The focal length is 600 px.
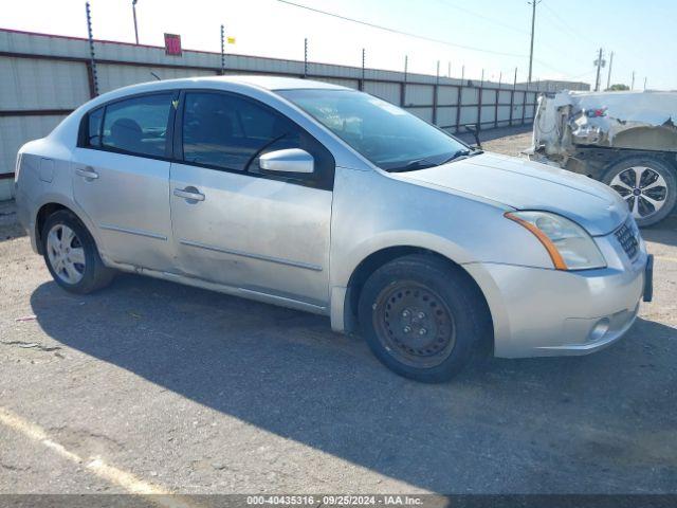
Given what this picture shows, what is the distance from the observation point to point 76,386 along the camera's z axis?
3.39 meters

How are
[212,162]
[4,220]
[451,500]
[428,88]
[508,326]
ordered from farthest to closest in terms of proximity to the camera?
[428,88]
[4,220]
[212,162]
[508,326]
[451,500]

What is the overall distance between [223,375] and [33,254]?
12.9ft

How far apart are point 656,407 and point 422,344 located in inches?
49.0

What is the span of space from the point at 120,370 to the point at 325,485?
5.44 ft

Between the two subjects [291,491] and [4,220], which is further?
[4,220]

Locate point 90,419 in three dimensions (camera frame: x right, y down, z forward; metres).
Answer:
(-1.26, 0.84, 3.04)

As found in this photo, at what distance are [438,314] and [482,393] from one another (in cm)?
50

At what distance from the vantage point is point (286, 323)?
4.28m

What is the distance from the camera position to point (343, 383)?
340 centimetres

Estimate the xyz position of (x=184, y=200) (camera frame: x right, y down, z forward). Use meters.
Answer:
(-1.00, -0.35, 3.90)

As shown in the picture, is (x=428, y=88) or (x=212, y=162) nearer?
(x=212, y=162)

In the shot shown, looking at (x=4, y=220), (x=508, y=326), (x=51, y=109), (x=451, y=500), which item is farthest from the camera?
(x=51, y=109)

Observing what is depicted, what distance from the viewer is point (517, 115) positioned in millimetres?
36750

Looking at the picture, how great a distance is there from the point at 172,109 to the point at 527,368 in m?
2.87

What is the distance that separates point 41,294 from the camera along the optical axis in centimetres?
496

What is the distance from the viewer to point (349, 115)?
3.92 metres

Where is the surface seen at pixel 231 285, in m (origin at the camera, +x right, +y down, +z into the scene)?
(-0.71, 0.21, 3.94)

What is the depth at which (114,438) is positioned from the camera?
9.41 feet

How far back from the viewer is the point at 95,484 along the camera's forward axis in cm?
254

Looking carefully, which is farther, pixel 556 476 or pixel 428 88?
pixel 428 88

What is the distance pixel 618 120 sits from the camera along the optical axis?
289 inches

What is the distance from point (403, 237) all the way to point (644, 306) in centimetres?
252
